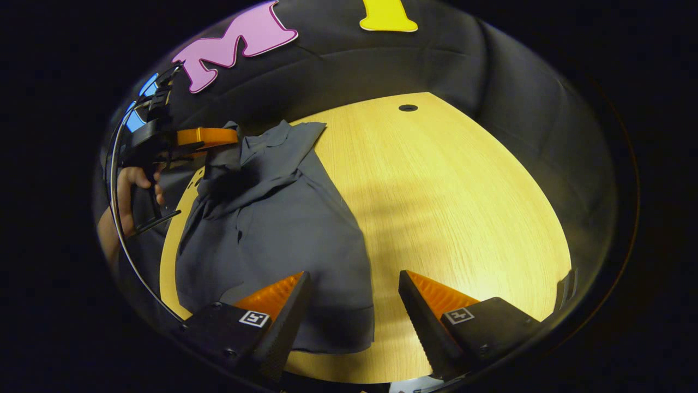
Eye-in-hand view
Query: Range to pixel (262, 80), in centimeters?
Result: 33.6 cm
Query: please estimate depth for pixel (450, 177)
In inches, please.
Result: 9.6 in
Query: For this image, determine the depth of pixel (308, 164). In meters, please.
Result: 0.331 m
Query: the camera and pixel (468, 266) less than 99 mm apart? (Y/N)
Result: N
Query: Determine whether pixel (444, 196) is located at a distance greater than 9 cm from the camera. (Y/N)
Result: Y
